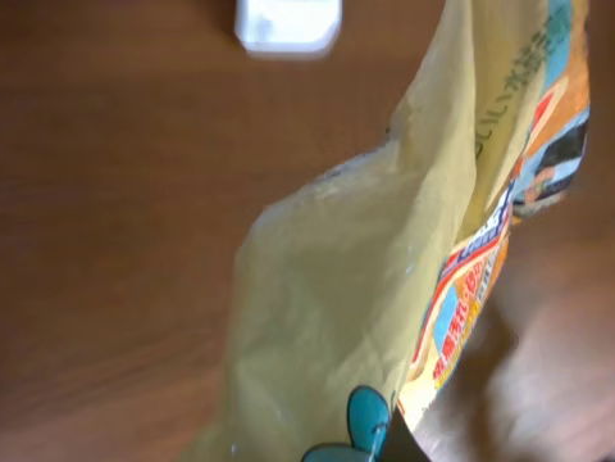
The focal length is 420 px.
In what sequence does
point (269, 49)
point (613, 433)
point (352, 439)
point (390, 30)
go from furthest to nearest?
point (613, 433) → point (390, 30) → point (269, 49) → point (352, 439)

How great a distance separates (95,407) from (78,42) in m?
0.321

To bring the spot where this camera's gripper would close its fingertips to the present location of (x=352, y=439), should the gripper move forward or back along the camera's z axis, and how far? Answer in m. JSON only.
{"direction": "back", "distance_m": 0.032}

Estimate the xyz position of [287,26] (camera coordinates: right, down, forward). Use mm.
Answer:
(-17, -189, 387)

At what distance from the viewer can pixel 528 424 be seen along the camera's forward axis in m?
0.510

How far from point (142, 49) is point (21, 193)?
0.165m

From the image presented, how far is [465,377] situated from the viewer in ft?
1.596

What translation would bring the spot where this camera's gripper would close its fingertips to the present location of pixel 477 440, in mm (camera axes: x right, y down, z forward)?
(200, 223, 393)

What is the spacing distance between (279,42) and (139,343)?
12.43 inches

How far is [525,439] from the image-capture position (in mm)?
508

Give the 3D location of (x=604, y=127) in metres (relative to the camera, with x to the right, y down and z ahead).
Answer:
(0.437, -0.153, 0.569)

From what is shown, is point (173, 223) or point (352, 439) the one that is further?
point (173, 223)

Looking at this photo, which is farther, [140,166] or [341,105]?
[341,105]

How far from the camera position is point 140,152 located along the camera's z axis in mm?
396

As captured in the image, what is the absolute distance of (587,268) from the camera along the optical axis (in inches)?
21.70

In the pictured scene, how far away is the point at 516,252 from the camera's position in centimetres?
51.6

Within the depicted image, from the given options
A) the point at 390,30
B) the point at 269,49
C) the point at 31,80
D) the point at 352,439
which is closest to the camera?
the point at 352,439

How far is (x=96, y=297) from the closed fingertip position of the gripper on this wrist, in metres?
0.348

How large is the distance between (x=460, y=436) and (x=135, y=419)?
360 mm

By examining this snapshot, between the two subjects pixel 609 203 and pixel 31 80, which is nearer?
pixel 31 80

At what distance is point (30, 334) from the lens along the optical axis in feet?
1.211

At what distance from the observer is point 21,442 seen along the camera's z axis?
36.5 centimetres

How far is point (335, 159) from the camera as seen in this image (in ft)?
1.473

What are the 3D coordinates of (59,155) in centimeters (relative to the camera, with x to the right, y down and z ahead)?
(-21.3, -6.5, 37.9)

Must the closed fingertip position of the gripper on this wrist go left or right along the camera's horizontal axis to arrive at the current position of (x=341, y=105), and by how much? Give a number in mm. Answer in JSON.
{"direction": "right", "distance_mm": 30}

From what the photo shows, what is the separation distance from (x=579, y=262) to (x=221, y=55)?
530 mm

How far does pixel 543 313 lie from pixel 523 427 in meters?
0.149
